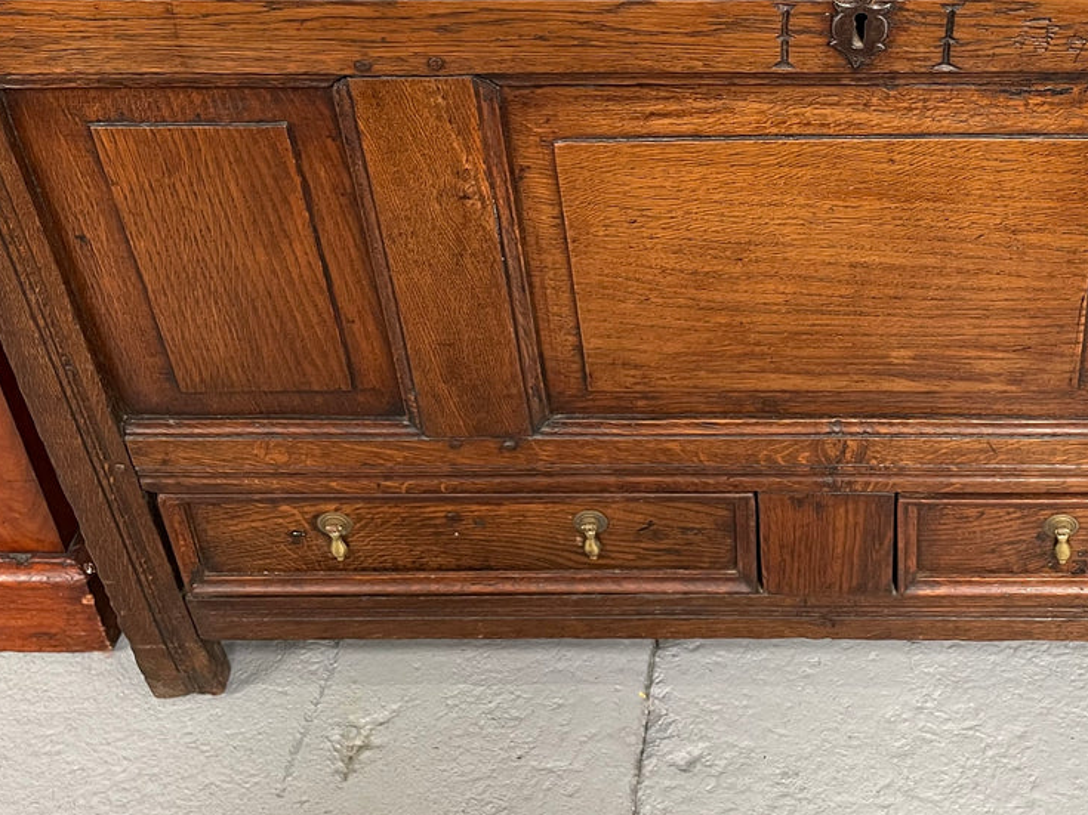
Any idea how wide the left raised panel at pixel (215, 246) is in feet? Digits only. 0.8
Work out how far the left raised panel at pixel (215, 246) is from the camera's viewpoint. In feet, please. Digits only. 5.1
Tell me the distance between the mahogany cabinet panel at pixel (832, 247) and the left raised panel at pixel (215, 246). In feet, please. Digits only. 1.4
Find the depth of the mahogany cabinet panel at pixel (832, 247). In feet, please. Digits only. 5.0
